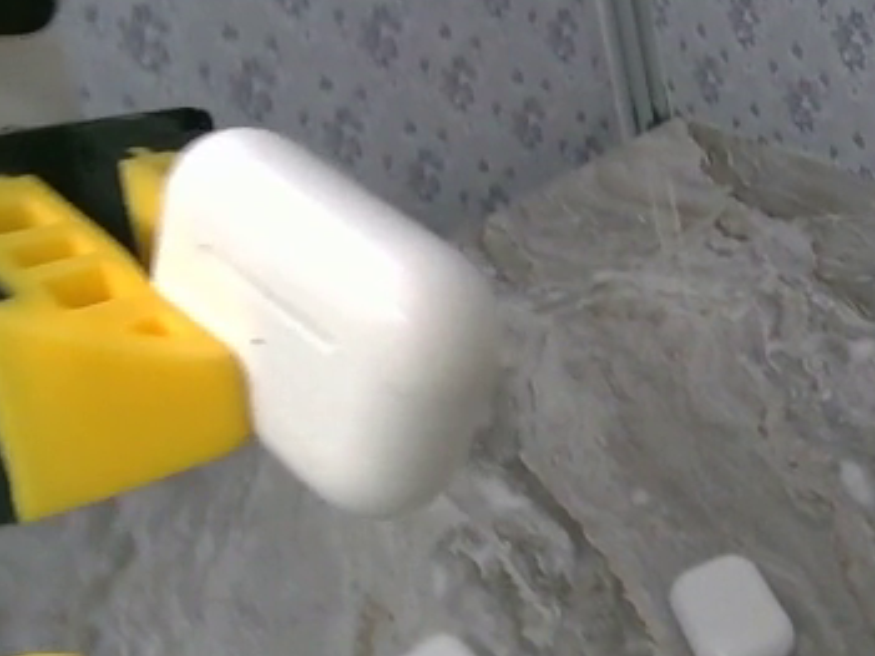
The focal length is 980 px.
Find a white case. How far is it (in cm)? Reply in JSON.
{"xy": [357, 320], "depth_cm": 12.6}
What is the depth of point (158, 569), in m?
0.570
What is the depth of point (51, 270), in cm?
14.7
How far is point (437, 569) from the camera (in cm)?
52.1
